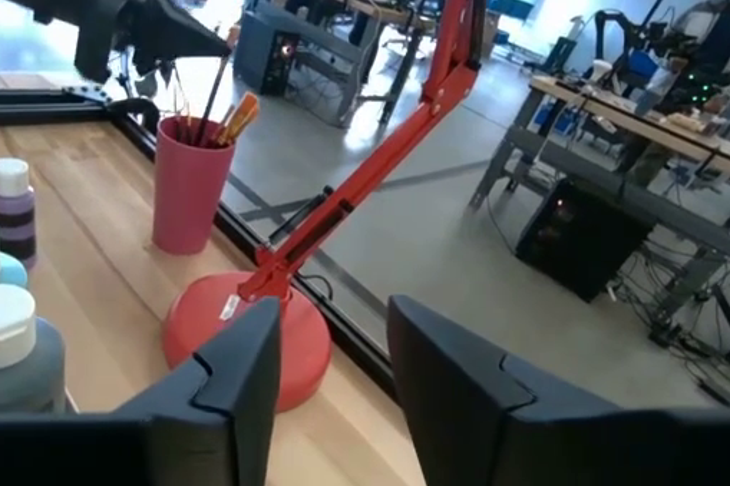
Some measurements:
Left or right: which way must the jaws travel to line up with the cup near (191, 189)?
left
Forward gap along the approach axis between gripper tips and the cup near (191, 189) (centimeters)?
34.1
